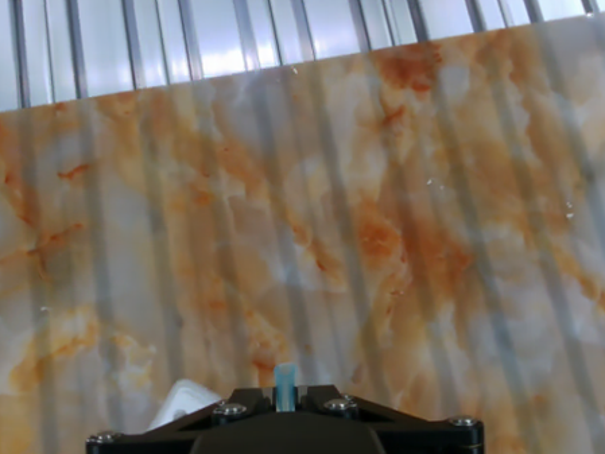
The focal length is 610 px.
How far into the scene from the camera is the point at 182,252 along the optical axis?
38.8 centimetres

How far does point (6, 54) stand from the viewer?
1.404 feet

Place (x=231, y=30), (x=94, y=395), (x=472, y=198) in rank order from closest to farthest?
1. (x=94, y=395)
2. (x=472, y=198)
3. (x=231, y=30)

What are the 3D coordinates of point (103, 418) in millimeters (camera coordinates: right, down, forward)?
(-120, 115, 362)

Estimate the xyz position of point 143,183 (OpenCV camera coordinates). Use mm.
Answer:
(-105, -28, 400)

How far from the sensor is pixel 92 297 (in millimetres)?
381

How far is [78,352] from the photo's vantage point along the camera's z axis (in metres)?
0.37

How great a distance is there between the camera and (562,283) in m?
0.38

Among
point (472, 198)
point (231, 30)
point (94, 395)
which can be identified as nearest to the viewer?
point (94, 395)

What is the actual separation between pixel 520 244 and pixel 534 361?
7.2cm

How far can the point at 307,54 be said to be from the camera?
42.5cm

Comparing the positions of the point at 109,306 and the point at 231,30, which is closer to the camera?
the point at 109,306

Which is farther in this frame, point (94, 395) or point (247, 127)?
point (247, 127)

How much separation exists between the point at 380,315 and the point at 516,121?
0.521 feet

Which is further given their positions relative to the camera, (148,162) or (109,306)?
(148,162)

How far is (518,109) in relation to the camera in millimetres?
411

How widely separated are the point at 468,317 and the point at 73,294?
0.810 ft

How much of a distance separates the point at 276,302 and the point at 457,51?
0.692 ft

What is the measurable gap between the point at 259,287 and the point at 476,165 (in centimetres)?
16.2

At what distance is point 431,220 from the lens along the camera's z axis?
1.285 ft

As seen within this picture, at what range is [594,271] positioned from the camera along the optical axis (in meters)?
0.38

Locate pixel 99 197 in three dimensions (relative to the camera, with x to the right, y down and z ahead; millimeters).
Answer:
(-133, -19, 398)

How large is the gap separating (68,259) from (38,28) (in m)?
0.17
